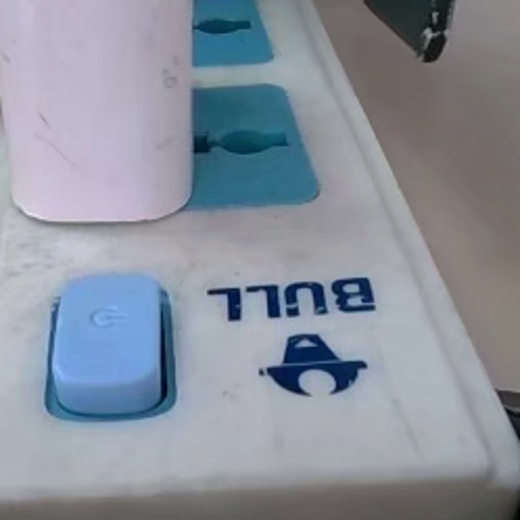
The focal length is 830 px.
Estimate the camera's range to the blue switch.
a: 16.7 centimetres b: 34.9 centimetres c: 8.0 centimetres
c

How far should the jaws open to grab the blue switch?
1.1 centimetres

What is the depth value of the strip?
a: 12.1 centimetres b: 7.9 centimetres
b

